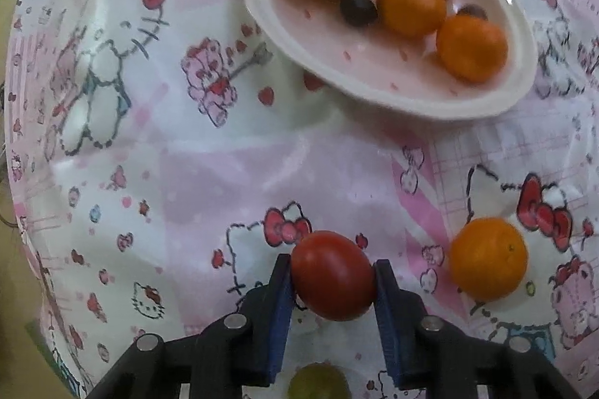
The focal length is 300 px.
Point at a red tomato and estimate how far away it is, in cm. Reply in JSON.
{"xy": [331, 274], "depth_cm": 10.2}
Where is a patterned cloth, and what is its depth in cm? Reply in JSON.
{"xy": [174, 155], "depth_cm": 13.1}
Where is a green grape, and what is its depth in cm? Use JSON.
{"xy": [318, 390], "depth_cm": 10.9}
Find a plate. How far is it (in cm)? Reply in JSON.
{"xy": [380, 67], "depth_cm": 15.9}
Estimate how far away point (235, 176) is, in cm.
14.1
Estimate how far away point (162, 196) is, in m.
0.13
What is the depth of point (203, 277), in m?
0.12
